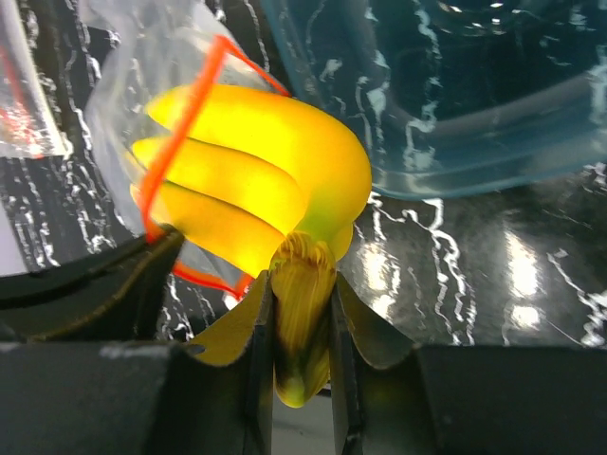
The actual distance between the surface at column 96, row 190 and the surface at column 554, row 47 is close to 52.3 centimetres.
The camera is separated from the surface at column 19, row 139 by 49.2 centimetres.
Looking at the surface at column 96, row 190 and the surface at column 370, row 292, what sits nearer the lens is the surface at column 370, row 292.
